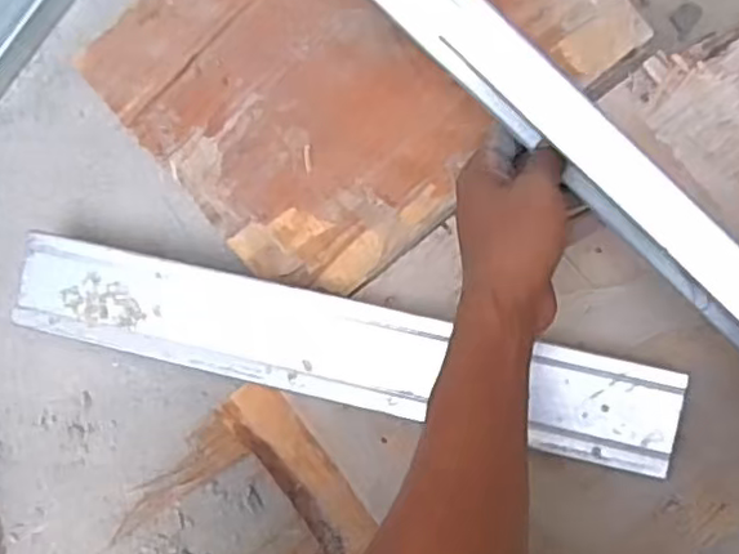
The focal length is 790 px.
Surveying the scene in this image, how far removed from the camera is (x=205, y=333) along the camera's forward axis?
23.19 inches

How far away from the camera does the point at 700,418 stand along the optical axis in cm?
54.1

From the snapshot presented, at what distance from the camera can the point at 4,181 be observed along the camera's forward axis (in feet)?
2.30

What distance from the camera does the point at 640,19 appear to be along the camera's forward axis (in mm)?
615

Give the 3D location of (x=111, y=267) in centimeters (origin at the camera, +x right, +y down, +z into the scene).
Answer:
(-19.3, -0.3, 60.7)

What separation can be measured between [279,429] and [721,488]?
0.33m

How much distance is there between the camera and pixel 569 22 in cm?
61.6

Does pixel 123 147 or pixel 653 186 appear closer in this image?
pixel 653 186

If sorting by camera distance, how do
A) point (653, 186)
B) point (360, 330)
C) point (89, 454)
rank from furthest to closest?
1. point (89, 454)
2. point (360, 330)
3. point (653, 186)

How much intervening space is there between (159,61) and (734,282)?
48.0 cm

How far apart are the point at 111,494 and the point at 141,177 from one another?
0.852 ft

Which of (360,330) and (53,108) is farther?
(53,108)

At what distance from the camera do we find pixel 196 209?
2.131 feet

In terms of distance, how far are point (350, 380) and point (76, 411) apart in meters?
0.24

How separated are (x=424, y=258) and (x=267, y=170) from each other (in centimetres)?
14.7

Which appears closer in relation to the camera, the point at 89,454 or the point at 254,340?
the point at 254,340

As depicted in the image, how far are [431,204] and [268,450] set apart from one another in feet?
0.74

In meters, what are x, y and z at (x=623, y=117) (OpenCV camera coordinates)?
(0.187, -0.112, 0.589)

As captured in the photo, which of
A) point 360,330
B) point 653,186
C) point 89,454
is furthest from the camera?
point 89,454

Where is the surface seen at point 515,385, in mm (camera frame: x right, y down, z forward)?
(78, 60, 411)

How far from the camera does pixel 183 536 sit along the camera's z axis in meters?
0.61

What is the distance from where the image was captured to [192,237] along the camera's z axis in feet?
2.12

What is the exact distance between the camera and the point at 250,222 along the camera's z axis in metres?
0.63
